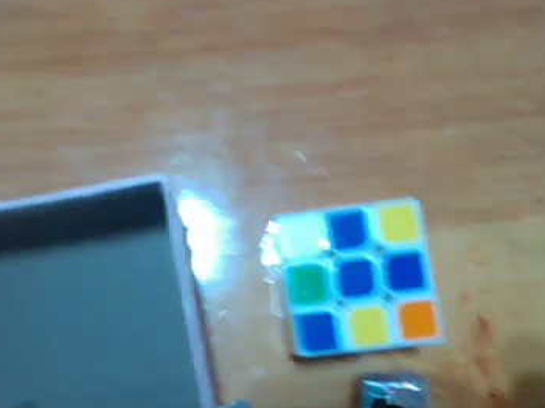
the multicoloured puzzle cube at (362, 303) physical width:
5.5cm
camera depth of the multicoloured puzzle cube at (362, 303):
26.6cm
